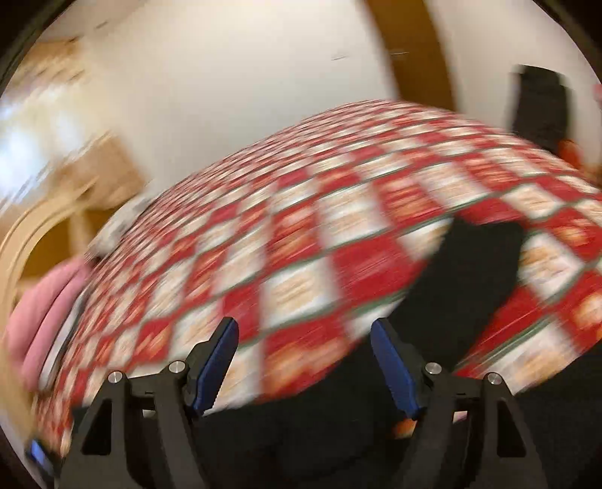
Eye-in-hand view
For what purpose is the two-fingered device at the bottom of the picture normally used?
It is normally used for grasping and holding objects.
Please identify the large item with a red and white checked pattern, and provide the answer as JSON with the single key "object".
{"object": "bed cover"}
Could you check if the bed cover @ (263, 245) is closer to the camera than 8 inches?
no
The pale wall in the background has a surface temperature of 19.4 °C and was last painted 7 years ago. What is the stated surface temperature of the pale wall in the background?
The stated surface temperature of the wall is 19.4 °C.
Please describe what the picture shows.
The picture shows a black cloth item lying on a bed with a red and white checked cover, with a two-fingered gripper in the foreground and a pale wall behind.
